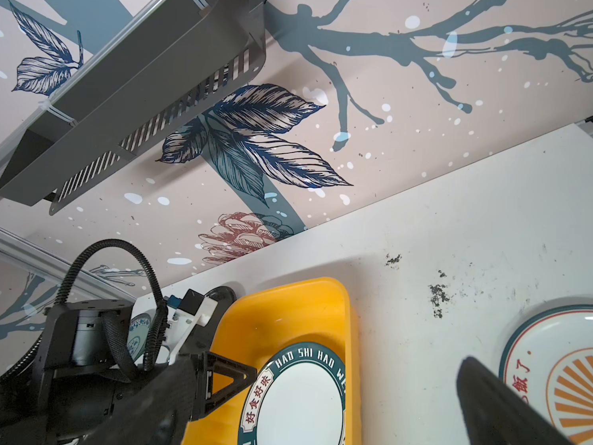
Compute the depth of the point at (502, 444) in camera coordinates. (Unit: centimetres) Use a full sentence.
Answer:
In this image, the depth of the point at (502, 444) is roughly 7.0 cm.
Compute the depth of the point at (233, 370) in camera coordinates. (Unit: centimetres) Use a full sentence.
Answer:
In this image, the depth of the point at (233, 370) is roughly 36.0 cm.
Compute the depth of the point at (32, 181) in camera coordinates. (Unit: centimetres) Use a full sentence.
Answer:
In this image, the depth of the point at (32, 181) is roughly 36.8 cm.
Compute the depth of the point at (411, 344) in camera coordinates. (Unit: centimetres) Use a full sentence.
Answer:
In this image, the depth of the point at (411, 344) is roughly 34.6 cm.
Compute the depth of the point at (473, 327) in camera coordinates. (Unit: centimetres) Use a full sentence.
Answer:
In this image, the depth of the point at (473, 327) is roughly 31.5 cm.
